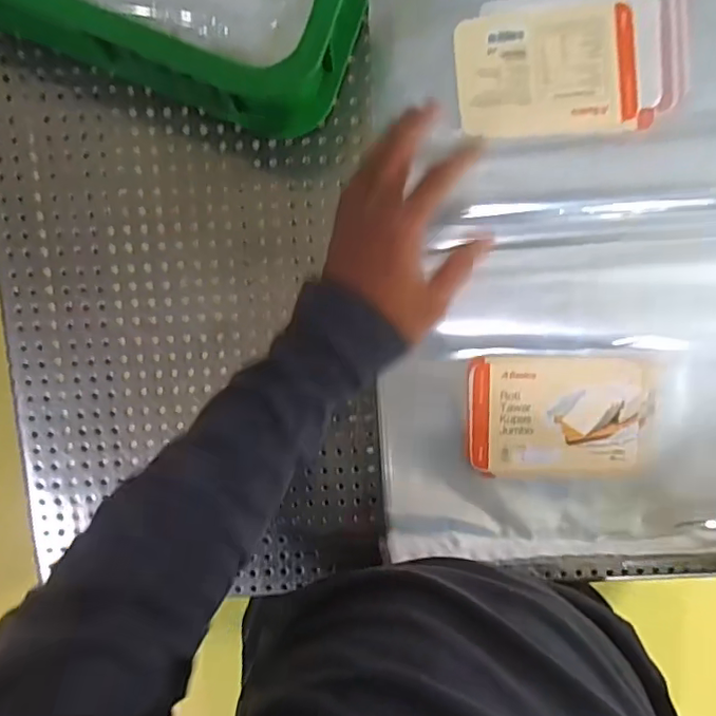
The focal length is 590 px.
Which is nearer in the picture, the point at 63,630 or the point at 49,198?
the point at 63,630

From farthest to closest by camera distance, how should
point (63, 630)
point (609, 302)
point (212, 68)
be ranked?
1. point (609, 302)
2. point (212, 68)
3. point (63, 630)

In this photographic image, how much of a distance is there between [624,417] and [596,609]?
15.0cm

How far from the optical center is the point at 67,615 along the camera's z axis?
0.289 metres

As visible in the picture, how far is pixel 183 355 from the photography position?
0.493 m

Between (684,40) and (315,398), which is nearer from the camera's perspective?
(315,398)

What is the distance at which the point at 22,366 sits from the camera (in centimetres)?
49.7

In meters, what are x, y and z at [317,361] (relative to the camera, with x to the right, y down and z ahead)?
(-0.022, 0.005, 0.340)

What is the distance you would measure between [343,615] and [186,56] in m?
0.375

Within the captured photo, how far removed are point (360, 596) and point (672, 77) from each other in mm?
439

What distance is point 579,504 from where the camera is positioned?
455mm

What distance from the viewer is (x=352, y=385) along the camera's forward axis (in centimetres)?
35.6

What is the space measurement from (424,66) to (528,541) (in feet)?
1.235

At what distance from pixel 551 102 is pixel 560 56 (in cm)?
3.4

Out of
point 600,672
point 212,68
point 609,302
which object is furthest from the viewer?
point 609,302

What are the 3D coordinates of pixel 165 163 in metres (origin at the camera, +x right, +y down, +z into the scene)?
(-0.145, -0.143, 0.483)

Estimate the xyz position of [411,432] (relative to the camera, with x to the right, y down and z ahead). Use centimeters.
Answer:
(4.3, 6.2, 46.8)

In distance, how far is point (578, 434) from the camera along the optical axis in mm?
458

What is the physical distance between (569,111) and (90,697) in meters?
0.471

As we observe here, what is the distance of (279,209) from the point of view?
1.593ft

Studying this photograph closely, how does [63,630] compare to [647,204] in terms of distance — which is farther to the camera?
[647,204]

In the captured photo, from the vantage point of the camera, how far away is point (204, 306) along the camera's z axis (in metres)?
0.492

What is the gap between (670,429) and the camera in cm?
45.2
